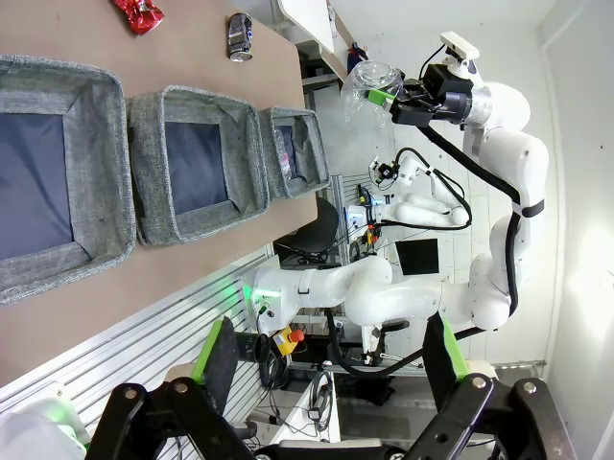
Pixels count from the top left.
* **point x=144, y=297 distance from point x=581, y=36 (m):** 3.108
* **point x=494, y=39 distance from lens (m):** 2.742
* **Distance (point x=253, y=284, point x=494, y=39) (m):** 3.363
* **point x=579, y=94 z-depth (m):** 2.080
